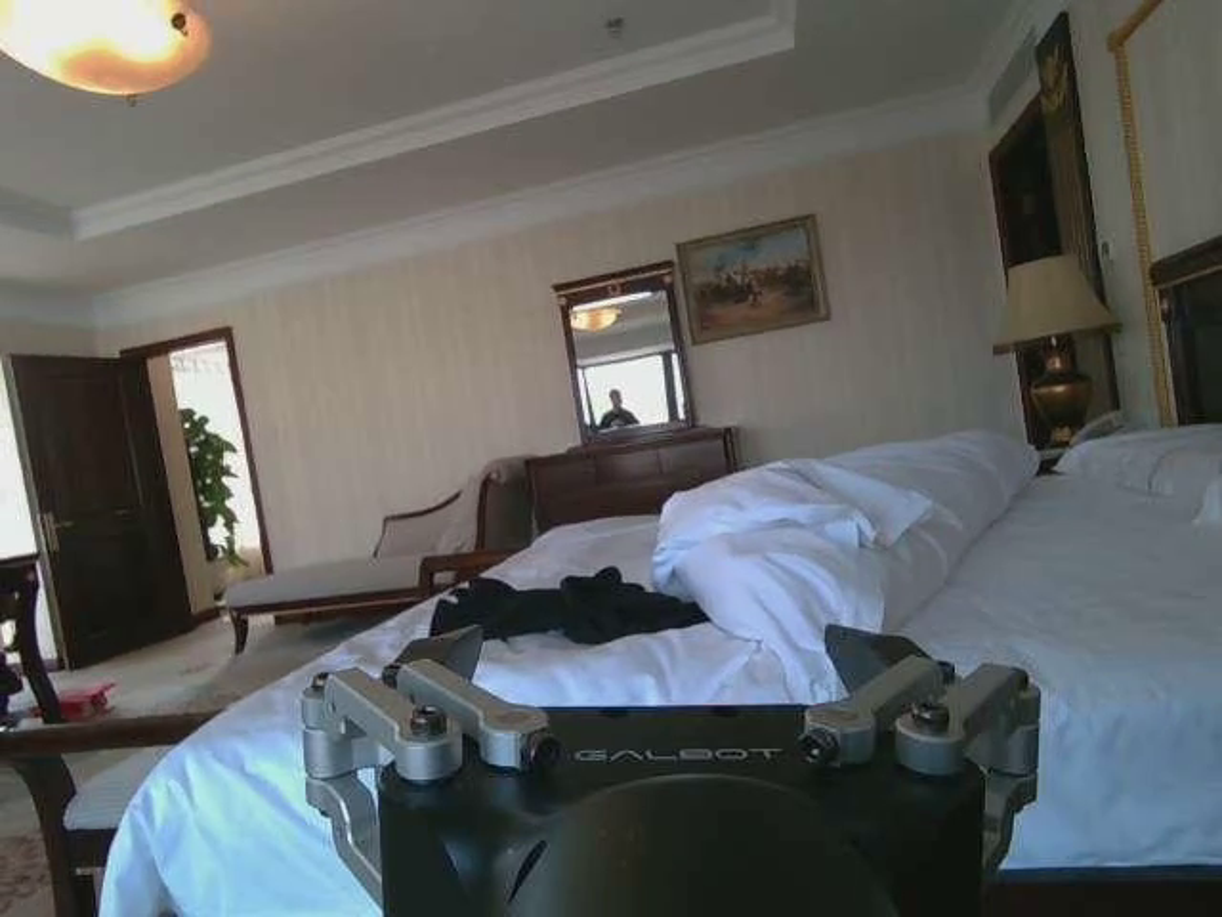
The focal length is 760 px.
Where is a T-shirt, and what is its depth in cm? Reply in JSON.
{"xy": [569, 608], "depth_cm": 115.6}
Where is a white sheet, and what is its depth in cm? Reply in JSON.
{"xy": [1110, 612], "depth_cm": 99.0}
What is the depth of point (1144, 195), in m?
2.498
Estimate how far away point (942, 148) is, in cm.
406.4
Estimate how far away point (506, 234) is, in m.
4.627
